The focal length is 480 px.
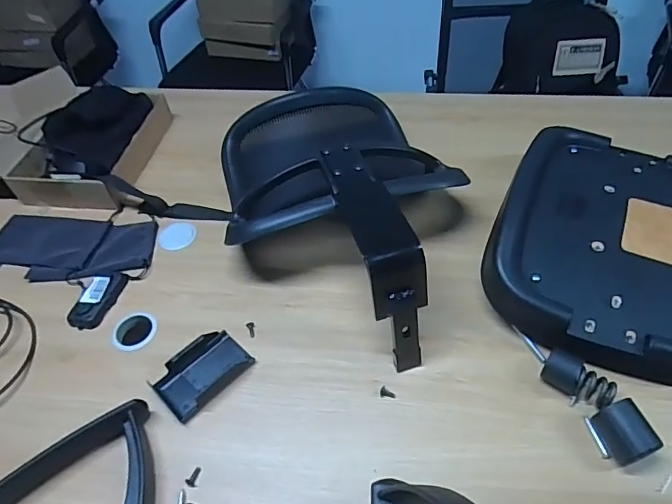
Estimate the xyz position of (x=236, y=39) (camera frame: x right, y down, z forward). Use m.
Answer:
(-0.401, -0.863, 1.957)

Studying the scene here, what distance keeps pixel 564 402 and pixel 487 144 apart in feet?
1.913

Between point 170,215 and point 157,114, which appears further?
point 157,114

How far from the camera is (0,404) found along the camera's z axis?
2.333ft

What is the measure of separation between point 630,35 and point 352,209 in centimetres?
187.4

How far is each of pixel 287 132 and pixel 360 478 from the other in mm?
686

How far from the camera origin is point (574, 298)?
67.7cm

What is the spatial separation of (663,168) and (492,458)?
24.77 inches

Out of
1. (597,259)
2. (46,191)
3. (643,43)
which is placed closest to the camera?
(597,259)

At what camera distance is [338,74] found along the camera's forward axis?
2341 millimetres

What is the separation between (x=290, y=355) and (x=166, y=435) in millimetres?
197

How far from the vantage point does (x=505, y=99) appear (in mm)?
1229

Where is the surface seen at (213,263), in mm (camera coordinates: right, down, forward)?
(-215, 20, 855)

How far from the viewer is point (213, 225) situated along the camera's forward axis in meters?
0.921

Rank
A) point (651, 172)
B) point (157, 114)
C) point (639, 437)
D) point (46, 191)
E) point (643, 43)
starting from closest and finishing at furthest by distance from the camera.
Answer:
point (639, 437)
point (651, 172)
point (46, 191)
point (157, 114)
point (643, 43)

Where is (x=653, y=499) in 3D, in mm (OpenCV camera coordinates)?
(379, 295, 550)

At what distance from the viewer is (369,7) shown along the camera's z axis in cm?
242.8

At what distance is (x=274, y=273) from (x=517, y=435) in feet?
1.490

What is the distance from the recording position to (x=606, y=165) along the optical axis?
0.847m

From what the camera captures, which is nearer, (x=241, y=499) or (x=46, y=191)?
(x=241, y=499)

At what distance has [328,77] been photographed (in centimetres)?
231.8

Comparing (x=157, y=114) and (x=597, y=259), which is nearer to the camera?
(x=597, y=259)

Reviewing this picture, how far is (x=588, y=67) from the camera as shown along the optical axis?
4.076ft
